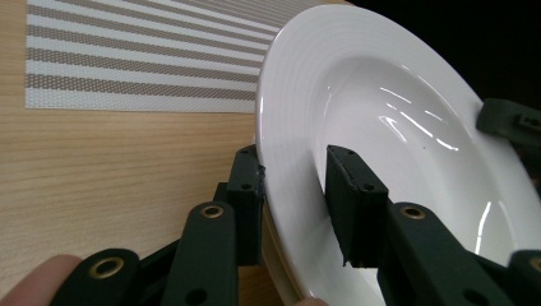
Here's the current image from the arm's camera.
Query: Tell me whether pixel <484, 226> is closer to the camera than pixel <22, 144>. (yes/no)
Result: No
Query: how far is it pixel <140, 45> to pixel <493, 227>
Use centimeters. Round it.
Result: As the crow flies, pixel <140, 45> to pixel <493, 227> is 27 cm.
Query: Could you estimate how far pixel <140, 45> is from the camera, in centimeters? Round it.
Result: The camera is separated from pixel <140, 45> by 20 cm.
